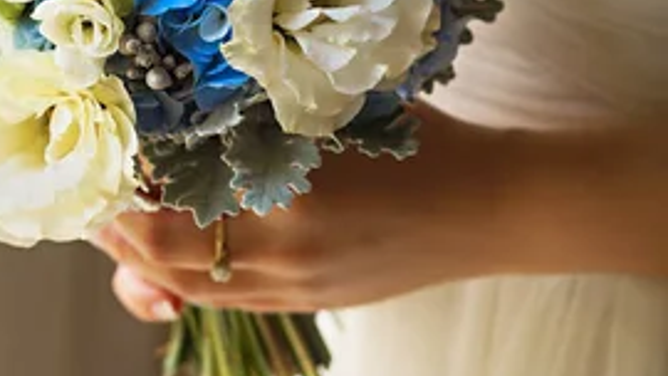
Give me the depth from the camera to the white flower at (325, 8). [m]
0.773

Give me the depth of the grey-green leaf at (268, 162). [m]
0.782

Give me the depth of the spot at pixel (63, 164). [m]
0.748

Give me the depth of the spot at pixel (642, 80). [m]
0.948

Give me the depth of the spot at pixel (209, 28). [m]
0.763

